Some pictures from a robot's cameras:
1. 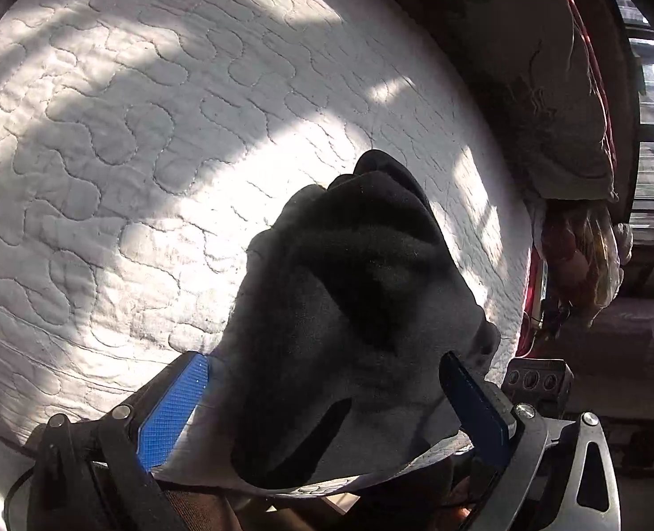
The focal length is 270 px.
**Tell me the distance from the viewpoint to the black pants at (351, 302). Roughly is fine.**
about 116 mm

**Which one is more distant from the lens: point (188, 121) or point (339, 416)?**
point (339, 416)

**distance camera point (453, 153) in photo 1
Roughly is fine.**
about 229 mm

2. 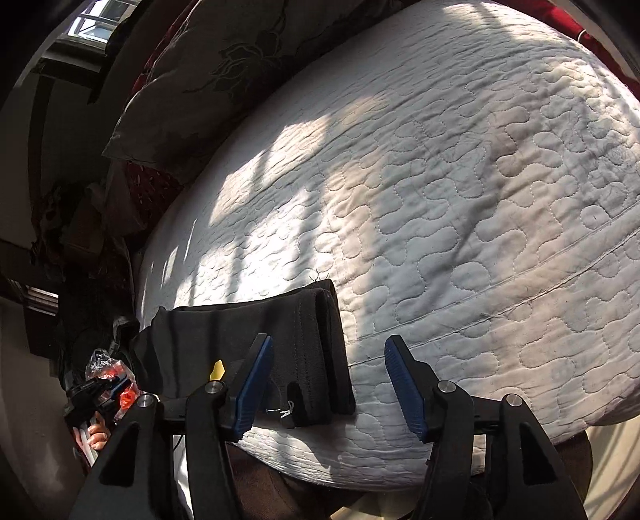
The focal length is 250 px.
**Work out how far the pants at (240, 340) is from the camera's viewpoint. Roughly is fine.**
about 212 mm

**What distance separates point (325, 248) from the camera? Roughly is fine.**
about 189 mm

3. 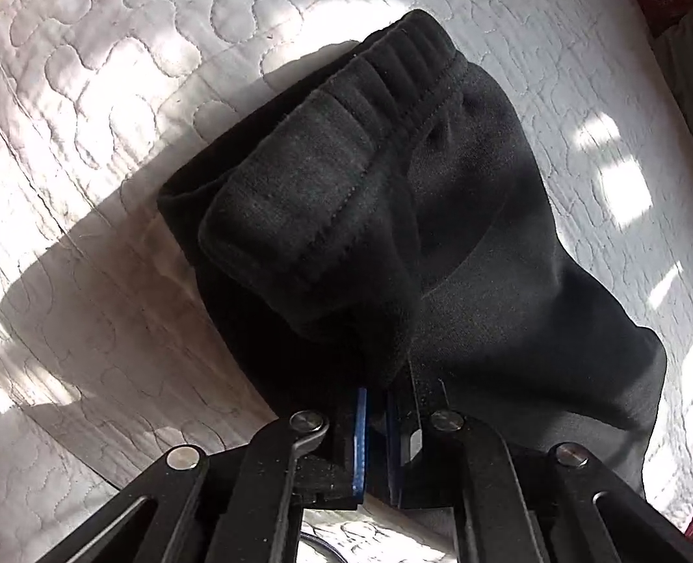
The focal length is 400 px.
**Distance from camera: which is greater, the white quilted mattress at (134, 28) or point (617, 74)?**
point (617, 74)

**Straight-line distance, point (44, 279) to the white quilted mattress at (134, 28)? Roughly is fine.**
about 98 mm

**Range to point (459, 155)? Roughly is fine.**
about 146 mm

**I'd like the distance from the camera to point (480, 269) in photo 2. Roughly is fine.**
about 117 mm

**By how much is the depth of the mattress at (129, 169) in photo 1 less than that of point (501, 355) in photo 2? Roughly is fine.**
26 mm

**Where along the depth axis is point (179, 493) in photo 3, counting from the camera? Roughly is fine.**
about 62 mm

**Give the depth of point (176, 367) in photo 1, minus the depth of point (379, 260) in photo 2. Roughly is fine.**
-78 mm

